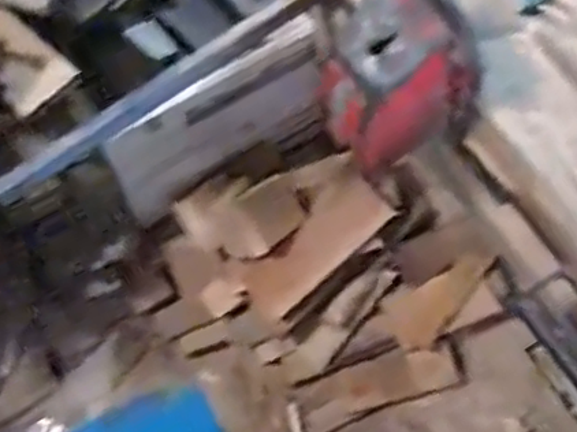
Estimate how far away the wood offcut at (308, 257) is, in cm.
132.7
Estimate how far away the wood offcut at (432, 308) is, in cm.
136.1
